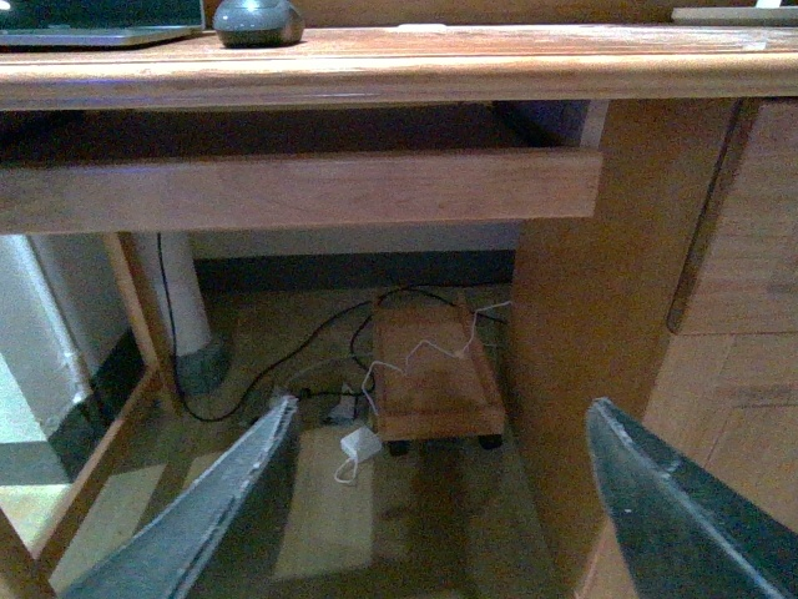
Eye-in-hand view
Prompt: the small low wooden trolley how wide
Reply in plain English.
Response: Something like 28.6 cm.

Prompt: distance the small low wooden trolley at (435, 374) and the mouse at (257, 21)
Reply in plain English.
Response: My estimate is 92.2 cm.

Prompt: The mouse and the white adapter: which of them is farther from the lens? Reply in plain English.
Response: Probably the white adapter.

